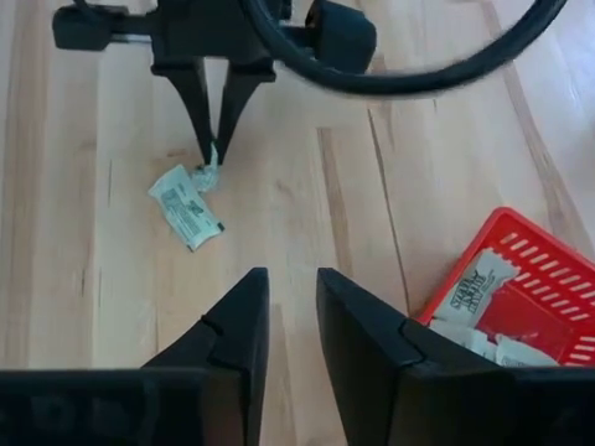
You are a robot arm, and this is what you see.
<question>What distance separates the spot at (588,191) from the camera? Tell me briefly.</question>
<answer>Looks like 12.6 in.</answer>
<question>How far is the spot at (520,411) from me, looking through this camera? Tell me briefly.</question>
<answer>Somewhere near 1.6 in.</answer>
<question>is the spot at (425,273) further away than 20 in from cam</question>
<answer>No</answer>
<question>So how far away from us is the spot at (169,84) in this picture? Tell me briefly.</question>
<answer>Its depth is about 12.9 in.</answer>
